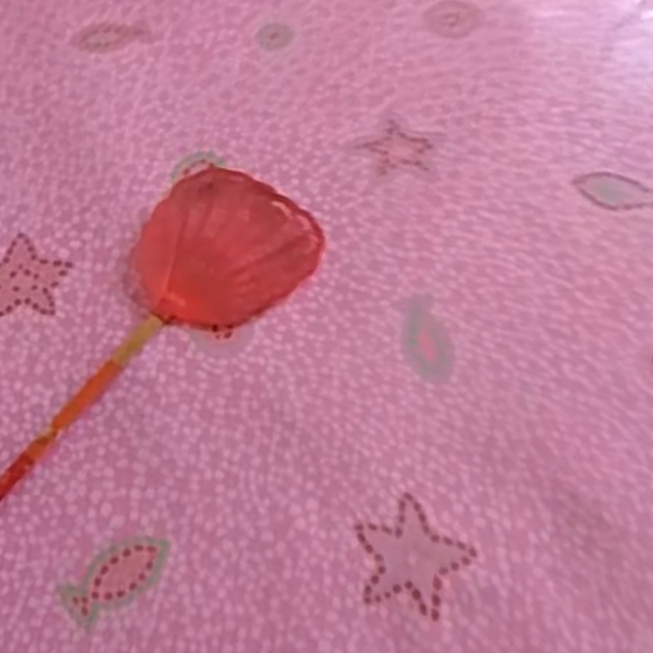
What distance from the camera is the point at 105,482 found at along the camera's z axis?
2.279ft

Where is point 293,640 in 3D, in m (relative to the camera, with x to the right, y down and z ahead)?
(-0.023, 0.208, 0.653)

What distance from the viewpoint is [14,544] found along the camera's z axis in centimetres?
66.5

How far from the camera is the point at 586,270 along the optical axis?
2.645 ft

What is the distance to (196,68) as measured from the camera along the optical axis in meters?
0.892

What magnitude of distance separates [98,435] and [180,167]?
0.840 ft

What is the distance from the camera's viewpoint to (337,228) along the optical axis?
2.674 ft

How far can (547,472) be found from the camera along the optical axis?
2.365ft

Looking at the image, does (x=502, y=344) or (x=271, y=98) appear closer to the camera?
(x=502, y=344)

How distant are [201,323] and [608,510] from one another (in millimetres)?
321

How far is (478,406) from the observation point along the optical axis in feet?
2.453

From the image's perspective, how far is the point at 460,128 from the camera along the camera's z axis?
870 millimetres

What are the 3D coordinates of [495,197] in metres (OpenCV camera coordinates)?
(0.136, -0.106, 0.836)

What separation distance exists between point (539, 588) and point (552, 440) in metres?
0.108

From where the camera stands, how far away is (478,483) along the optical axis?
0.715 m

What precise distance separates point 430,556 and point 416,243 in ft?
0.836

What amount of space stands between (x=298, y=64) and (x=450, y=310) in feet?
0.918

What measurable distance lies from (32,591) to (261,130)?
43.6 cm

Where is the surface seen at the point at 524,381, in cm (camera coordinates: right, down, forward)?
(14.6, 4.1, 76.3)

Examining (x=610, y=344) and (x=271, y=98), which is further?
(x=271, y=98)
